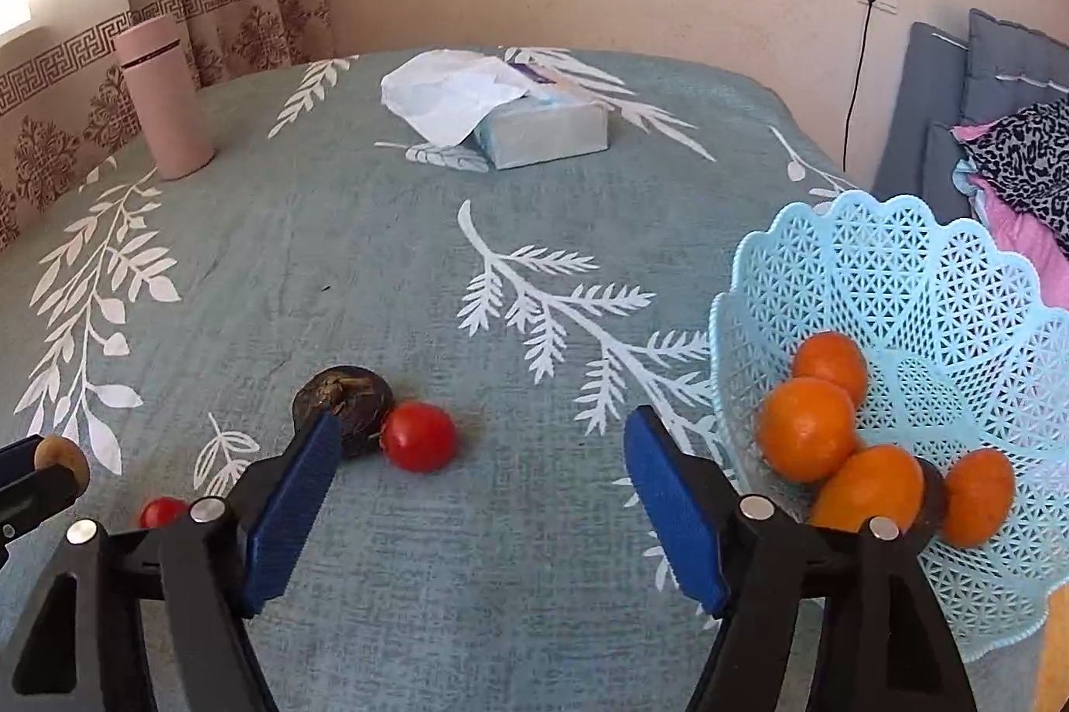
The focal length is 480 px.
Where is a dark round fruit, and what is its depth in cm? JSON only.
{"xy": [352, 393], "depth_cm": 17.6}
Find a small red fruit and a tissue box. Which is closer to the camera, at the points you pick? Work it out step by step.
Small red fruit: at (416, 435), depth ≈ 16.2 cm
Tissue box: at (558, 121), depth ≈ 31.9 cm
Compare the depths: 16.2 < 31.9
Answer: small red fruit
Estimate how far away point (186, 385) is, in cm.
20.8
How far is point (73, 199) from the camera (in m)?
0.372
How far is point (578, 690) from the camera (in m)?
0.106
